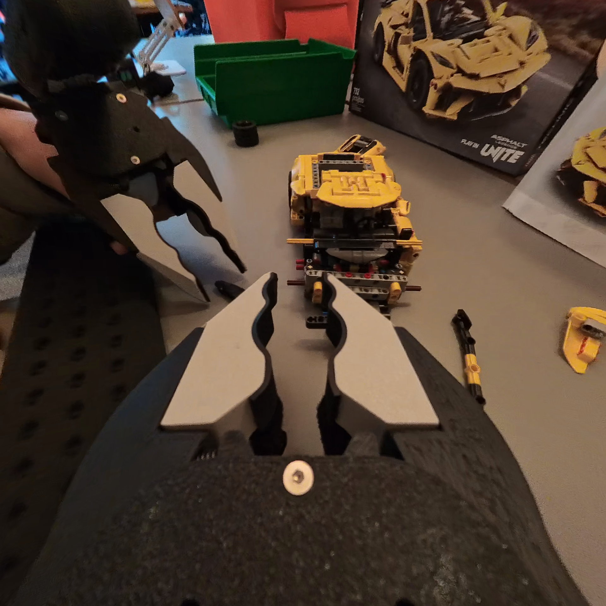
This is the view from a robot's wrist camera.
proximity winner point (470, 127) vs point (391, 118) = point (470, 127)
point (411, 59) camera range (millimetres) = 429
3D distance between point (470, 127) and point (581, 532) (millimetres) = 494
